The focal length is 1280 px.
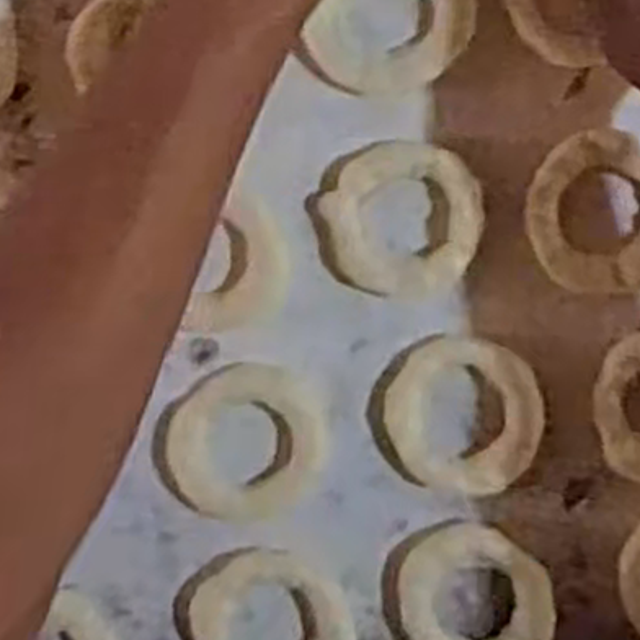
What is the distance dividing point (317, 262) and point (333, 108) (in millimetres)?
61

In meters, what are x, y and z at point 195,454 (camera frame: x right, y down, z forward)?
(-0.049, 0.052, 0.517)

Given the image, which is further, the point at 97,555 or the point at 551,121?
the point at 97,555

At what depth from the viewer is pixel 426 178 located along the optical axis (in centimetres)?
50.0

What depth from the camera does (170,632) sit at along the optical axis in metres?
0.539

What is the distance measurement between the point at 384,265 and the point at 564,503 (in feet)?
0.395

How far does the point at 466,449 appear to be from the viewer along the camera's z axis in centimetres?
51.8

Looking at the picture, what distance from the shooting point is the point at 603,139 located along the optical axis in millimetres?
492

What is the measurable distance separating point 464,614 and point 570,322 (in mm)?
125

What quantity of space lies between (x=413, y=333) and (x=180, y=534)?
12.7cm

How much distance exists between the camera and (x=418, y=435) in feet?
1.695

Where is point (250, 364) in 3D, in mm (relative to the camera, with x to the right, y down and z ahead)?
(-27, 17, 515)

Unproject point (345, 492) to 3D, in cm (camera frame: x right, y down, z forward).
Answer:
(1.1, 6.8, 52.4)

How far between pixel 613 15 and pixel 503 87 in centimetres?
8.1

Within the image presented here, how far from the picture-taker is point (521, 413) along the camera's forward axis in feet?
1.678

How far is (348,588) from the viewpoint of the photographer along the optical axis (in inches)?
20.88

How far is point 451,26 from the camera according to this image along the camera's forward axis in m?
0.493

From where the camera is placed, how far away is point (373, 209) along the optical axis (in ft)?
1.653
